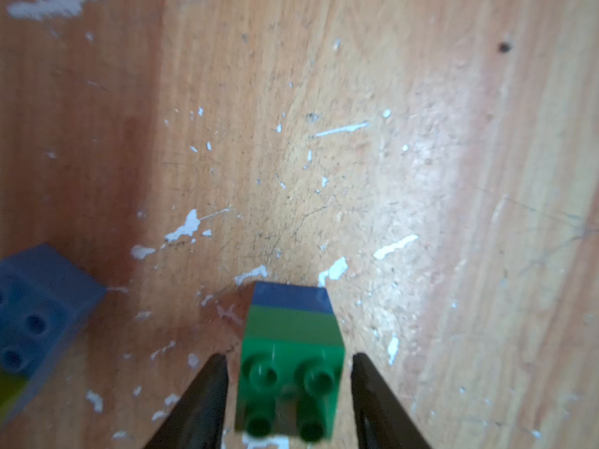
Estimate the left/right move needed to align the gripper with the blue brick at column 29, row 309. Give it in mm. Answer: Maybe 90 millimeters left.
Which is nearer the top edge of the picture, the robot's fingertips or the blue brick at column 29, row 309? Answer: The blue brick at column 29, row 309 is closer to the top edge than the robot's fingertips.
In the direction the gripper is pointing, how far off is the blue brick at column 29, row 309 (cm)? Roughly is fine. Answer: I'd say 1 centimeter.
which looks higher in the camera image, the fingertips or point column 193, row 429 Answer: The fingertips are higher in the camera image.
